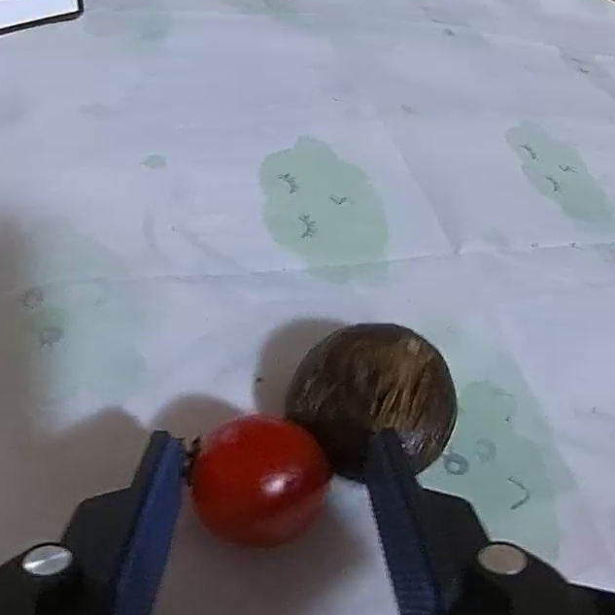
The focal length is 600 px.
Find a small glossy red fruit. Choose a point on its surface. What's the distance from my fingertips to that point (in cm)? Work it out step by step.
Where the fingertips would meet: pixel (273, 449), depth ~ 13.1 cm
Small glossy red fruit: pixel (259, 481), depth ~ 11.1 cm
Ahead = object depth - fingertip depth = 11.1 - 13.1 = -2.0 cm
Right of the fingertips ~ -0.2 cm
Down from the fingertips ~ 0.1 cm
Straight-line distance = sqrt(ahead**2 + right**2 + down**2) = sqrt((-2.0)**2 + (-0.2)**2 + 0.1**2) = 2.0 cm
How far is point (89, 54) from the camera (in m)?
0.251
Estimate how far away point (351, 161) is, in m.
0.222
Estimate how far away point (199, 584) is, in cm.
11.6
